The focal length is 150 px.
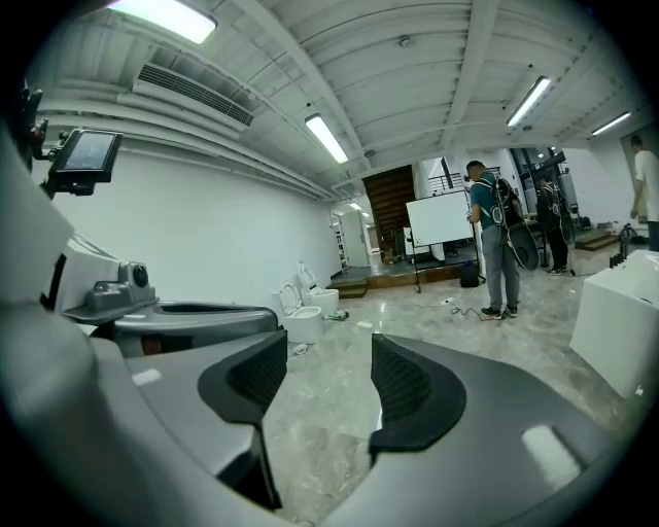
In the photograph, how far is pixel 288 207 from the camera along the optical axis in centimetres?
293.0

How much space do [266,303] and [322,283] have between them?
5.724 feet

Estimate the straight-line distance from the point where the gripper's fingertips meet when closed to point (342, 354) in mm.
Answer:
1645

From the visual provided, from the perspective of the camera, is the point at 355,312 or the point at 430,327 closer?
the point at 430,327

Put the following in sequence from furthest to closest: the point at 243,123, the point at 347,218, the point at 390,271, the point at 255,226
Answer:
the point at 347,218, the point at 390,271, the point at 255,226, the point at 243,123

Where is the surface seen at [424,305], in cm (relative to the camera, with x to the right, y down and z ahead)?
(141.2, 69.2, 203.3)

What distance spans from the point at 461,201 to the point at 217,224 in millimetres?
3828

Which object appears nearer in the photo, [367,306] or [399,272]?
[367,306]

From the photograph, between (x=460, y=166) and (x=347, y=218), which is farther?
(x=347, y=218)

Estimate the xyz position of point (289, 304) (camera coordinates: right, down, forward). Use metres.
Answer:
(-0.499, 0.582, 1.898)

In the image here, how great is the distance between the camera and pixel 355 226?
16.941 ft

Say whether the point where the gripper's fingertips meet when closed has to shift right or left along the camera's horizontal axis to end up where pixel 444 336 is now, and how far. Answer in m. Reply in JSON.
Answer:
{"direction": "right", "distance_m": 1.170}

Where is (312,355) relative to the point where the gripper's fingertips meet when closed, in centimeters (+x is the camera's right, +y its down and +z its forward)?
(-17.2, 99.9, 140.7)

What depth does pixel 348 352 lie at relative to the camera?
1.456m

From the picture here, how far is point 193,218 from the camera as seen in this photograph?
1.345 meters

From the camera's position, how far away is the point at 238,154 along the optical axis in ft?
5.159

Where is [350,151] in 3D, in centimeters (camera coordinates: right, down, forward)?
(39.5, -196.0, 251.3)

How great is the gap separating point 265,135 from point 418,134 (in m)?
2.600

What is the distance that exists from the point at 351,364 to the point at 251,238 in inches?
78.82

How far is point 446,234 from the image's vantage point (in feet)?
7.881

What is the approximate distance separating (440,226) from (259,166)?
3120 millimetres

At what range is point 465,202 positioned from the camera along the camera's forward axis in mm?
2172

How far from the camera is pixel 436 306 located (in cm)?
189.8

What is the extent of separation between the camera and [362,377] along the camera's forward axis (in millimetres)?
1085

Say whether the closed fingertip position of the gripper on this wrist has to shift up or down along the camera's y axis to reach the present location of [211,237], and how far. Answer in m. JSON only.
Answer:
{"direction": "up", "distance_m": 0.298}

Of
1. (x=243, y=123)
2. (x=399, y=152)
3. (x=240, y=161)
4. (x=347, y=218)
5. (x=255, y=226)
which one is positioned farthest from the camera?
(x=347, y=218)

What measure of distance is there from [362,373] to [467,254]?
363.6 cm
